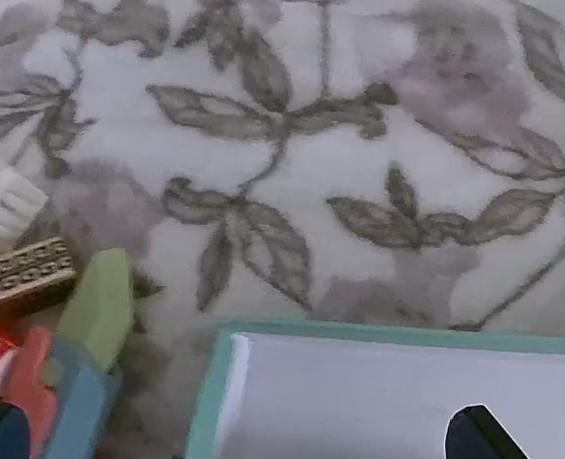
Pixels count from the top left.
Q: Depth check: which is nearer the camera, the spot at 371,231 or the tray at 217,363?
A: The tray at 217,363.
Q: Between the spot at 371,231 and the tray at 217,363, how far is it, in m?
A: 0.070 m.
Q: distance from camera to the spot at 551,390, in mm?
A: 142 mm.
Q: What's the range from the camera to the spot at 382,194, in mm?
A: 172 mm.
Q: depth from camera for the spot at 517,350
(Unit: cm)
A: 13.2 cm.
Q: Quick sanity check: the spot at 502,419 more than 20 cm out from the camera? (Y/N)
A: N.
